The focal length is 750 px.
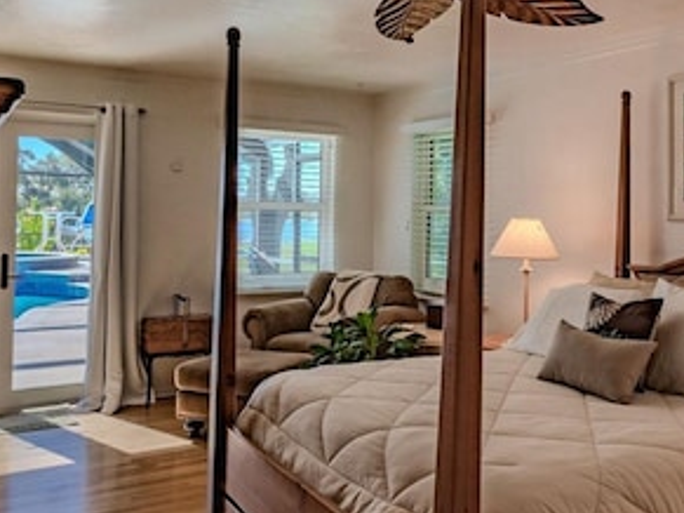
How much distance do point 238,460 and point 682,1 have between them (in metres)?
2.83

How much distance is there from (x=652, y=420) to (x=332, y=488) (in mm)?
1022

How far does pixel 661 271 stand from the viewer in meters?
3.74

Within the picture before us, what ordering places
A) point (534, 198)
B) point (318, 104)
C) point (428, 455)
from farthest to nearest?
point (318, 104) → point (534, 198) → point (428, 455)

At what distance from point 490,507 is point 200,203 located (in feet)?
14.8

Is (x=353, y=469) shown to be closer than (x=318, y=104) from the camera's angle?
Yes

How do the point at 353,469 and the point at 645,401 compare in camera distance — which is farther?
the point at 645,401

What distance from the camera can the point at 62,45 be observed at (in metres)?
4.82

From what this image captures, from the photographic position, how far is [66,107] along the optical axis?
5.38 m

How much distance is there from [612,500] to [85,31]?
3.83 m

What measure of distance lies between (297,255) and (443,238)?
1306 millimetres

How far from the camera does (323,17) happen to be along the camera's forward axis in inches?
155

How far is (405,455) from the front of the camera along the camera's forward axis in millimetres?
2014

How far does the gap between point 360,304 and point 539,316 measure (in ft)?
6.54

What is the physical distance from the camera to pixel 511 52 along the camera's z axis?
15.2 feet

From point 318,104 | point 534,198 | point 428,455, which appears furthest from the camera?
point 318,104

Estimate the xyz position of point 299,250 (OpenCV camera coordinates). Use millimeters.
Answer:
(-339, -55, 6464)

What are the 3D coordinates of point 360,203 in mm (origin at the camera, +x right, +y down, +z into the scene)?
(183, -468, 6596)

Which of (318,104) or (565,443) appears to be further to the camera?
(318,104)

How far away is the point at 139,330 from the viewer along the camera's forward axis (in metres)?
5.64

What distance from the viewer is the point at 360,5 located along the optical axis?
12.1 feet

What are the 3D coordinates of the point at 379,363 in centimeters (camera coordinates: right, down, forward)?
(16, 43, 308)

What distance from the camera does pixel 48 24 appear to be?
427 centimetres
